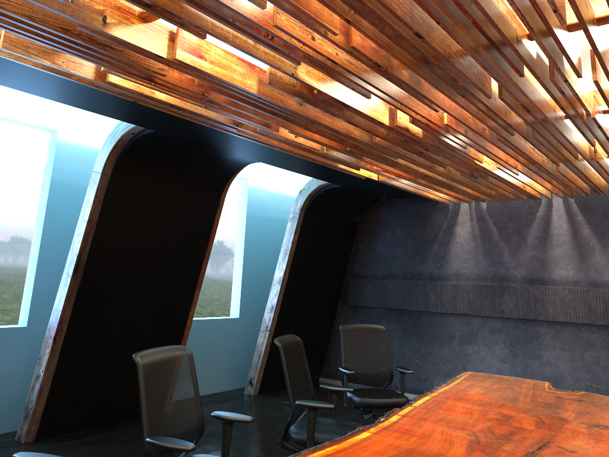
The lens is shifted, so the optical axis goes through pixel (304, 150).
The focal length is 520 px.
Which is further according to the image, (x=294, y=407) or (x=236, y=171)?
(x=236, y=171)

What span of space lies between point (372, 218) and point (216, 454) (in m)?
4.75

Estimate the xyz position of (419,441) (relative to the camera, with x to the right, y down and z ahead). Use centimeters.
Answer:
(66, 167, 299)

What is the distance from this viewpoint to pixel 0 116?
577cm

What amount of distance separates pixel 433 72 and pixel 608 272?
204 inches

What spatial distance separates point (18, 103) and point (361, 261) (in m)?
5.72

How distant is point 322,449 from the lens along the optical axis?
2.77m

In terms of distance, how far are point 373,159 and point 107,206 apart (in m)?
2.79

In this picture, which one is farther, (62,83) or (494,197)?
(494,197)

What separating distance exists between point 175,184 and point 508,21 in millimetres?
4319

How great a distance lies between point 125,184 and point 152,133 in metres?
0.73

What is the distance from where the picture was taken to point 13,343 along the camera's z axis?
558 centimetres

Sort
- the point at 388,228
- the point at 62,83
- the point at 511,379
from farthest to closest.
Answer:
the point at 388,228
the point at 511,379
the point at 62,83

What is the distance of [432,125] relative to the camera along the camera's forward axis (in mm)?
4191

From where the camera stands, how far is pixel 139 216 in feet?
18.7

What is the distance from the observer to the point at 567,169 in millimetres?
5834

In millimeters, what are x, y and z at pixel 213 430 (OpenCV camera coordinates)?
(-1015, 3135, 5837)

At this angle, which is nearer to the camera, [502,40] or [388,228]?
[502,40]

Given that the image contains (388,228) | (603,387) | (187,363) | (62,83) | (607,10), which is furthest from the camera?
(388,228)

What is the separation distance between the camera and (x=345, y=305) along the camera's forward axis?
29.3ft

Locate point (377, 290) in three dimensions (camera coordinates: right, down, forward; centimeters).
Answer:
(121, 230, 858)

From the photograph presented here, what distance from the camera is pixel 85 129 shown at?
6.52 meters

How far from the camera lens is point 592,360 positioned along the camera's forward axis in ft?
21.6
